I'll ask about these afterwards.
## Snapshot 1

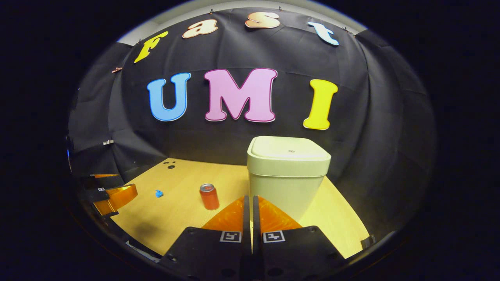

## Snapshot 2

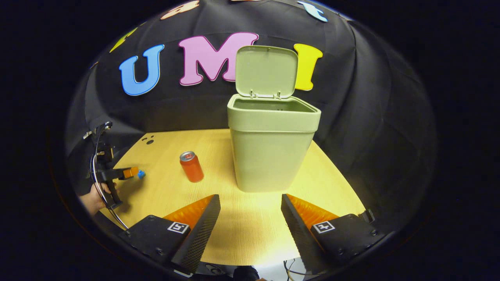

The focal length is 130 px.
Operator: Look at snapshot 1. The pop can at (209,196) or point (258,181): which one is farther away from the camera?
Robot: pop can at (209,196)
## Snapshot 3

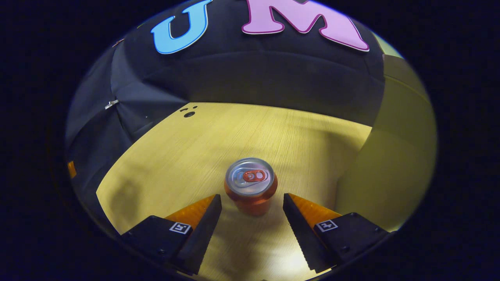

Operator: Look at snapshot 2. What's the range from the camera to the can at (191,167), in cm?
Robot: 35.6
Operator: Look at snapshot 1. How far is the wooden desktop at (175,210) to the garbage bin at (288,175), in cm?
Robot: 44.4
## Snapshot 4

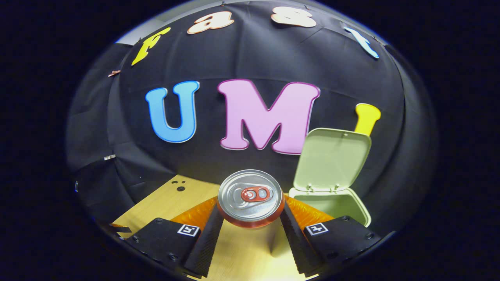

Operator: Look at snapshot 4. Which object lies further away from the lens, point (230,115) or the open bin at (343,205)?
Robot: point (230,115)
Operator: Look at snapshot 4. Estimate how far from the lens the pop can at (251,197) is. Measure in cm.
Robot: 9.4
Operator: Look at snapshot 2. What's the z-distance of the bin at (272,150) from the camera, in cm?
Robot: 26.5
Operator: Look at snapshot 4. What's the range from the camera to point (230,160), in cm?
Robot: 54.7
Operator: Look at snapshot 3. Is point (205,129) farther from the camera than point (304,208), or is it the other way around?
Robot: point (205,129)
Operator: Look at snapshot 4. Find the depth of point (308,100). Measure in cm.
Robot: 36.3
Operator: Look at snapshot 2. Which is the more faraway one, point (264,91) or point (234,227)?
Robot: point (264,91)
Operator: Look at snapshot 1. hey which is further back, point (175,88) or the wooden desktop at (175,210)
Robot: point (175,88)
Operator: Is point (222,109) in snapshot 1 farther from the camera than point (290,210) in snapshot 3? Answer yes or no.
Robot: Yes.
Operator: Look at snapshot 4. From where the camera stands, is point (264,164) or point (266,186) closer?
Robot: point (266,186)
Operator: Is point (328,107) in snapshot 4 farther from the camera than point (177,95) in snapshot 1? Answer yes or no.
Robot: No.
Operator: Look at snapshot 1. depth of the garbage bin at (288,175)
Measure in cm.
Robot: 25.0
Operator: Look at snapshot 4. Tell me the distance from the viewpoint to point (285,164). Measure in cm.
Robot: 50.4
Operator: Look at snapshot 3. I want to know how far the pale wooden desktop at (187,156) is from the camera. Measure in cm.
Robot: 30.9
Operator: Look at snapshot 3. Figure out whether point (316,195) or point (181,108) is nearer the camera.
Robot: point (316,195)
